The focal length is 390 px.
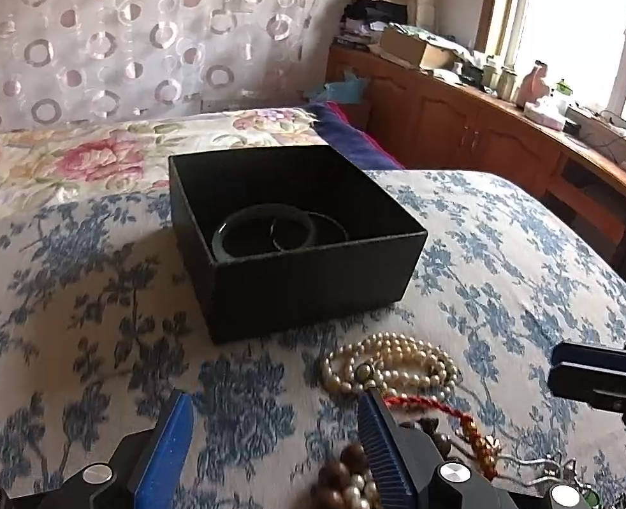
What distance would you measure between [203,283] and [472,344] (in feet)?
0.565

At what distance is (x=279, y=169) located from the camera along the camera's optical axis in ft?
0.963

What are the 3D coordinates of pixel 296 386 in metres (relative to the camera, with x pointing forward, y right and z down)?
(0.191, -0.008, 0.067)

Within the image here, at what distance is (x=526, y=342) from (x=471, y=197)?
215 millimetres

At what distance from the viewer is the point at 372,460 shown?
9.3cm

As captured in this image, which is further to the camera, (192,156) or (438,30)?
(438,30)

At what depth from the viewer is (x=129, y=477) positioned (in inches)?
2.64

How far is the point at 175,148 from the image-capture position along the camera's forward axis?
3.594 feet

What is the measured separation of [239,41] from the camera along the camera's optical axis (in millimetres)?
1868

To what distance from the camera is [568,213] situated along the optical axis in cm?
127.2

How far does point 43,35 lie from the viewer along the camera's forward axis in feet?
4.379

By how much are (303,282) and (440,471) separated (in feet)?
0.448

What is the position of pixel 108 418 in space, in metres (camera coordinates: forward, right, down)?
(0.156, -0.096, 0.076)

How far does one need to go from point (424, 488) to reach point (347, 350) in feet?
0.471

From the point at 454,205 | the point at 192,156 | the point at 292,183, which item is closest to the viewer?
the point at 192,156

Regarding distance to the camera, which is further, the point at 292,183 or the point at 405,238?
the point at 292,183

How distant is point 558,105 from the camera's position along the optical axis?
1355mm

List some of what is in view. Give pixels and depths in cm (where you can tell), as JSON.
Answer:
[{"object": "pearl strand", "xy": [389, 370]}, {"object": "circle-patterned curtain", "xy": [112, 13], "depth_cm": 146.5}, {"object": "red cord bracelet", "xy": [471, 432]}, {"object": "black box", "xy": [310, 274], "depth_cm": 19.8}, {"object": "bed", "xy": [36, 325], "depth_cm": 18.8}]
